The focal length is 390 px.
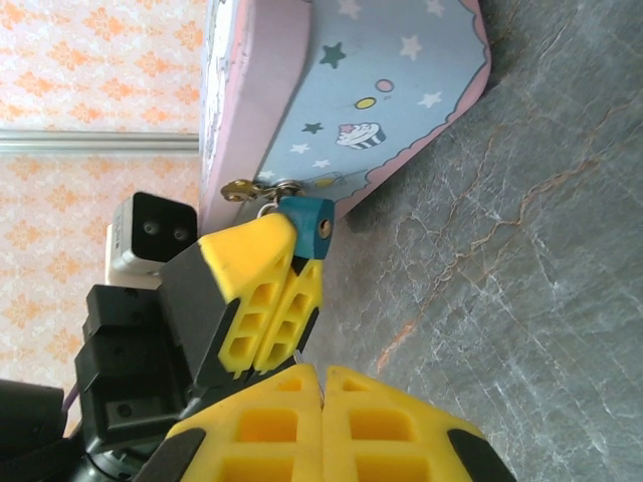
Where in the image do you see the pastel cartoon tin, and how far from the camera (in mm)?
(351, 90), 118 mm

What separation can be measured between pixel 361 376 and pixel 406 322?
0.394ft

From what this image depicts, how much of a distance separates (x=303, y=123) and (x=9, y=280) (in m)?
0.79

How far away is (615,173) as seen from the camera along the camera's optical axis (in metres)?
0.10

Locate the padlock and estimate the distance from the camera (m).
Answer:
(306,223), 0.155 m

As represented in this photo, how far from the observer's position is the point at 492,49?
0.444 feet

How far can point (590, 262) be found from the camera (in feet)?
0.36

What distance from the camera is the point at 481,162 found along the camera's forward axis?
0.473 ft

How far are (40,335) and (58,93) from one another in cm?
42.6

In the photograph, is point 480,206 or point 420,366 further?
point 420,366

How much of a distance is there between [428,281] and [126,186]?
0.80 m

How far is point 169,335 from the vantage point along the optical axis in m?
0.17

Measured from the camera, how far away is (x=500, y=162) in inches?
5.36

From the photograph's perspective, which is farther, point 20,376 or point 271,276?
point 20,376

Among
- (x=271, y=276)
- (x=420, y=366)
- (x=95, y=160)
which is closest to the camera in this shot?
(x=271, y=276)

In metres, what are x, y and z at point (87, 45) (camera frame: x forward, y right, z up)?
(0.611, -0.374, 0.302)

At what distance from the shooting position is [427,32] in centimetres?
11.1

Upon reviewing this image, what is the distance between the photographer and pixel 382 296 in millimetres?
218

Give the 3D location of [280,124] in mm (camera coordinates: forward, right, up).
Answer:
(126, -14, 37)
